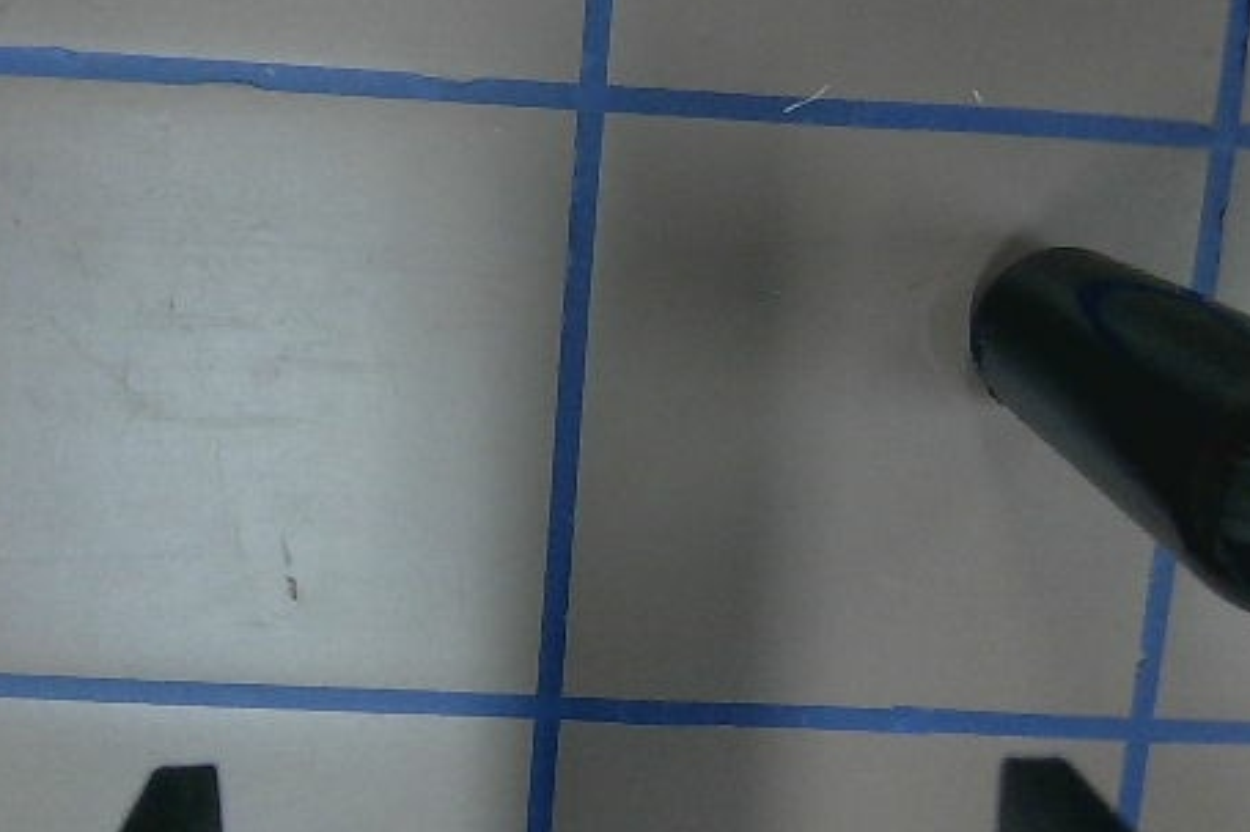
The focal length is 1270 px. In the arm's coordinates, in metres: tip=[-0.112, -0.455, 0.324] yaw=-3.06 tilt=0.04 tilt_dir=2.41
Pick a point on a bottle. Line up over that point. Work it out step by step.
Bottle: at (1223, 426)
Where the gripper would land: (511, 369)
Error right in the image ≈ 0.178 m
Error up in the image ≈ 0.008 m (measured in the arm's xy plane; from this camera angle, the point appears below the landing spot)
Image right, in the arm's axes = (cos(yaw), sin(yaw)) = (cos(-3.06), sin(-3.06)) = (-0.997, -0.082)
Image up, in the arm's axes = (-sin(yaw), cos(yaw)) = (0.082, -0.997)
Move = error right · image right + error up · image up = 0.178 · (-0.997, -0.082) + 0.008 · (0.082, -0.997) = (-0.177, -0.023) m
New position = tip + move = (-0.112, -0.455) + (-0.177, -0.023) = (-0.289, -0.478) m
Distance to move = √((-0.177)² + (-0.023)²) = 0.178 m
Lined up to begin with (within 0.02 m)? 0.178 ≥ 0.02, so no
